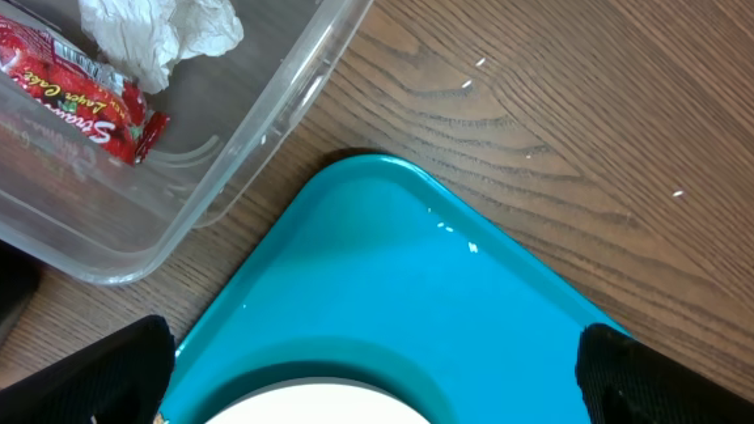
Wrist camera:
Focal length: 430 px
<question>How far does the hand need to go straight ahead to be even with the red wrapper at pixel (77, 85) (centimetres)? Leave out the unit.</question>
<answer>12.1</answer>
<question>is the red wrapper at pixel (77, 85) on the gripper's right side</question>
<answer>No.</answer>
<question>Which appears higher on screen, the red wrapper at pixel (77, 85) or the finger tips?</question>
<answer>The red wrapper at pixel (77, 85).</answer>
